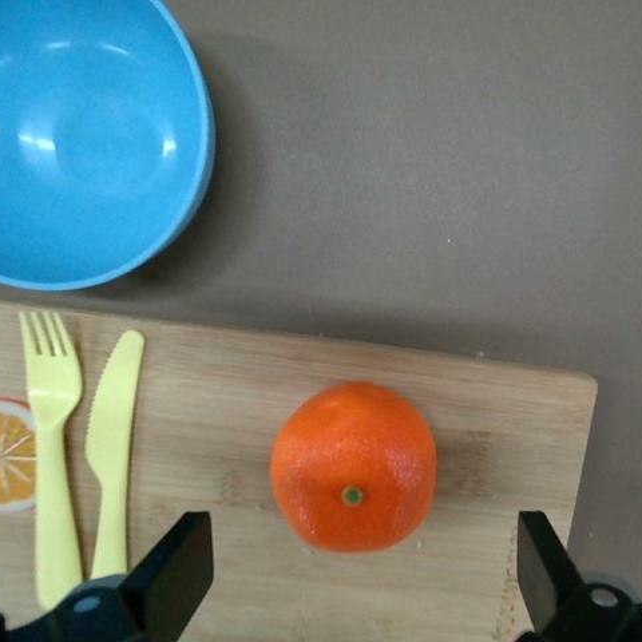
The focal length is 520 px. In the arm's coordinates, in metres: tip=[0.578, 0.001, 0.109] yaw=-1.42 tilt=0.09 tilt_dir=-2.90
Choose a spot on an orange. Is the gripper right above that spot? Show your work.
Orange: at (355, 454)
Spot straight below the gripper: (372, 461)
Offset right in the picture ~ -0.007 m
Offset up in the picture ~ 0.003 m
Picture right, in the arm's axes = (cos(yaw), sin(yaw)) = (cos(-1.42), sin(-1.42)) = (0.150, -0.989)
Picture up, in the arm's axes = (-sin(yaw), cos(yaw)) = (0.989, 0.150)
Move = offset right * picture right + offset up * picture up = -0.007 * (0.150, -0.989) + 0.003 * (0.989, 0.150) = (0.002, 0.007) m
Target = tip + move = (0.578, 0.001) + (0.002, 0.007) = (0.580, 0.008) m
Length of the move = sqrt(0.002**2 + 0.007**2) = 0.007 m
Lined up (within 0.02 m)? 0.007 < 0.02, so yes
